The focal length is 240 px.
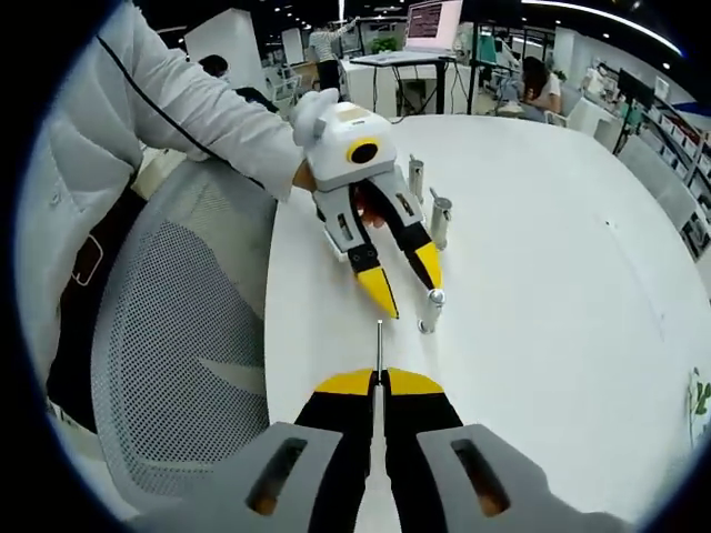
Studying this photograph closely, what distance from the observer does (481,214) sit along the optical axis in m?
0.295

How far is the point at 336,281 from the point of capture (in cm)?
25.6

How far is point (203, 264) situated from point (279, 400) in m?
0.175

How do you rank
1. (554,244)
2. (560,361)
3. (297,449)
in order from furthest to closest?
1. (554,244)
2. (560,361)
3. (297,449)

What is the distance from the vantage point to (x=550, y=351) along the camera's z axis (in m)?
0.179

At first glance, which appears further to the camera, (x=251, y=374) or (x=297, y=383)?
(x=251, y=374)

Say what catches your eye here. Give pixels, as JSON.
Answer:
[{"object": "cotter pin", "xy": [379, 343]}]

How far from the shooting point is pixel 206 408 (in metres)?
0.147

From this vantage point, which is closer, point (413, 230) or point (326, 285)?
point (413, 230)

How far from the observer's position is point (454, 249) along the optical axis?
266 mm

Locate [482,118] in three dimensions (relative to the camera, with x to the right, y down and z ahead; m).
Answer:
(0.329, -0.437, 0.527)

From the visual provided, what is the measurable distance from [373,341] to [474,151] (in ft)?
1.368

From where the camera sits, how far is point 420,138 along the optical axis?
44.5cm

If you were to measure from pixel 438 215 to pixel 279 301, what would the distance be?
0.637ft

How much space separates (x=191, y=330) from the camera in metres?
0.184

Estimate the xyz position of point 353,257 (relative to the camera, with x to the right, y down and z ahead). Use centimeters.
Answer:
(-1.3, -0.9, 19.4)

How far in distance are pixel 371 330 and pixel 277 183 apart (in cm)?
19.9

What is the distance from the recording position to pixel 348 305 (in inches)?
9.34
